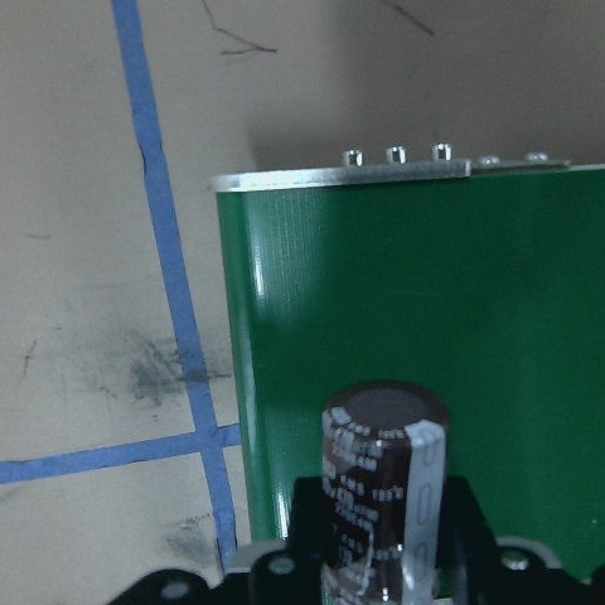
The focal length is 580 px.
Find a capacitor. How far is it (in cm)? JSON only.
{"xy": [385, 429], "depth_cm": 13.2}
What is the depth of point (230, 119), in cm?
24.3
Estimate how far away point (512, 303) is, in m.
0.193
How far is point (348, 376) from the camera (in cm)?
19.1
